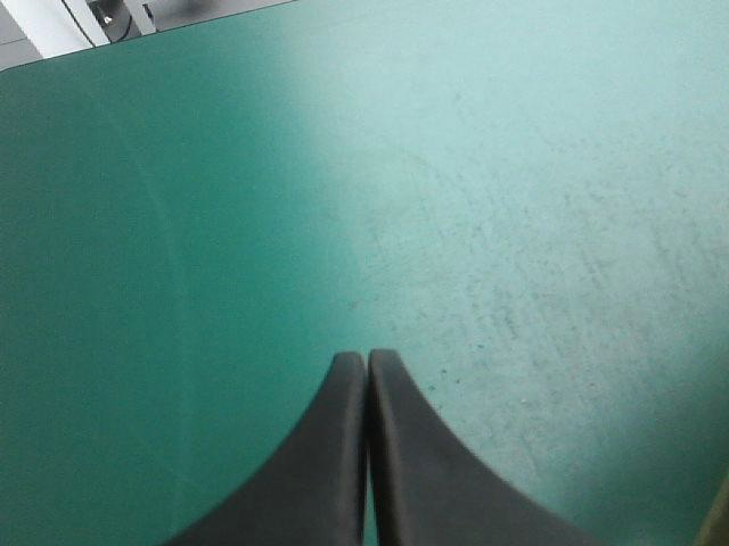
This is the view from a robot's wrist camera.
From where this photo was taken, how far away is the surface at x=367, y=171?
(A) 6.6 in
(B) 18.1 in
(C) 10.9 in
B
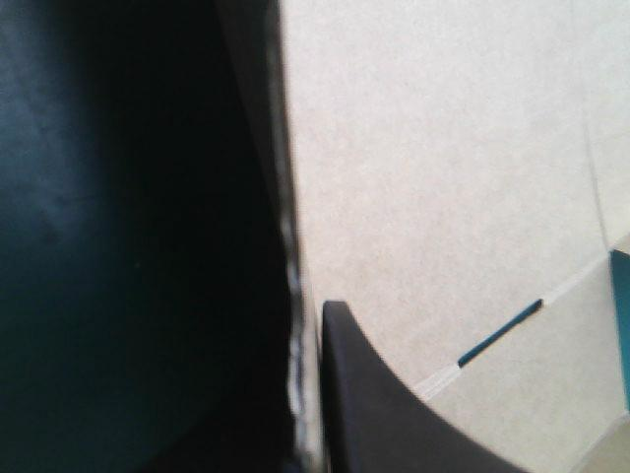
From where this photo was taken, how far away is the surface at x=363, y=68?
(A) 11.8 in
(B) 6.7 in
B
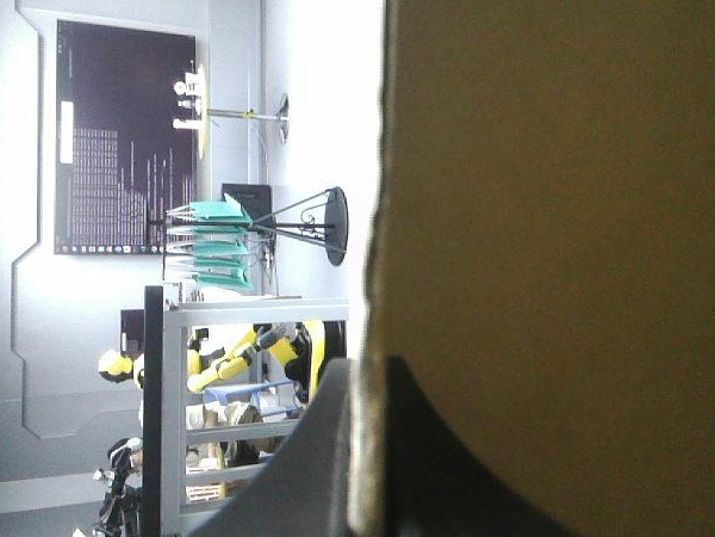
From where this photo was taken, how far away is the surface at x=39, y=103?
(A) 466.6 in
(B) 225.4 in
B
